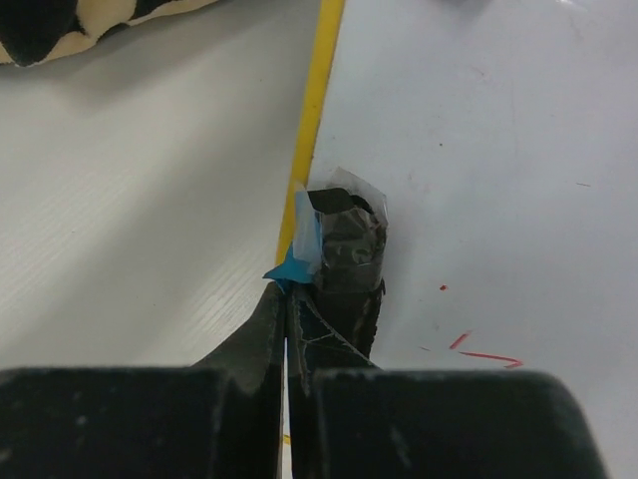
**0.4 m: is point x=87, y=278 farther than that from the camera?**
No

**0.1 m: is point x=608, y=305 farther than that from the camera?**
Yes

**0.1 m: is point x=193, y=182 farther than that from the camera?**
Yes

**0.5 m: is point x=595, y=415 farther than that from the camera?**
No

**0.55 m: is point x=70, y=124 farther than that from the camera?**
No

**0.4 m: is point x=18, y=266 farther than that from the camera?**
No

